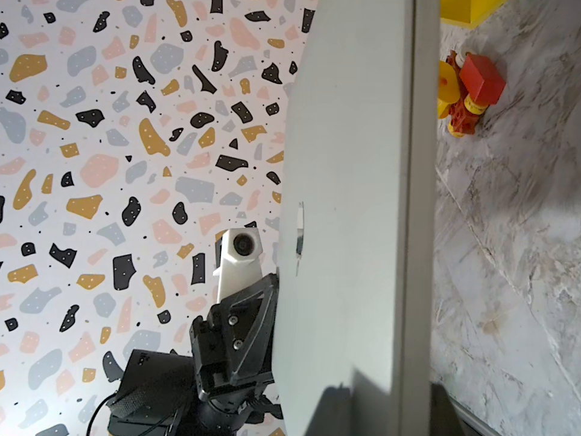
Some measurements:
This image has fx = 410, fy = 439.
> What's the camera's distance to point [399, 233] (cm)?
about 8.5 centimetres
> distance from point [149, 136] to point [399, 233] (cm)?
about 82.2 centimetres
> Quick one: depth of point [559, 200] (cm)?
about 32.0 centimetres
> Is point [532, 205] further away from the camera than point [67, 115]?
no
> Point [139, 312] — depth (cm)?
about 83.0 centimetres
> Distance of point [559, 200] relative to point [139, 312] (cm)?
about 72.9 centimetres
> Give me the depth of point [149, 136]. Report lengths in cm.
about 84.3 centimetres
